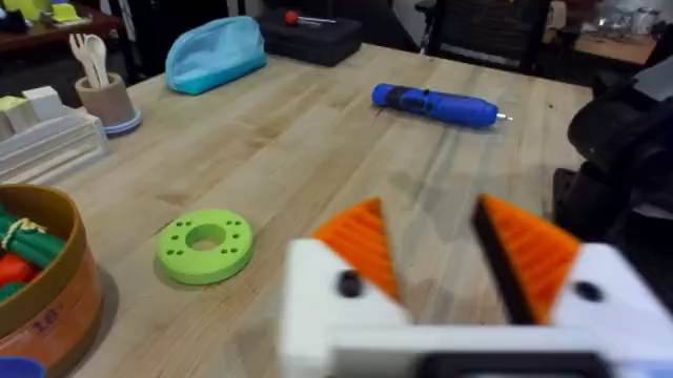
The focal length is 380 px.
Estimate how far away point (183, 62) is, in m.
0.64
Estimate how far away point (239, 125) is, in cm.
58.8
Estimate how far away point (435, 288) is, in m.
0.36
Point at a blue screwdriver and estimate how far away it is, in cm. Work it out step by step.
Position in the image: (433, 105)
Endpoints: (371, 95), (510, 118)
Size in pixels = sqrt((510 - 371)^2 + (118 - 95)^2) = 141 px
Actual size ≈ 23.6 cm
Depth = focal length * actual size / size in pixels = 380 * 23.6 / 141 = 63.6 cm
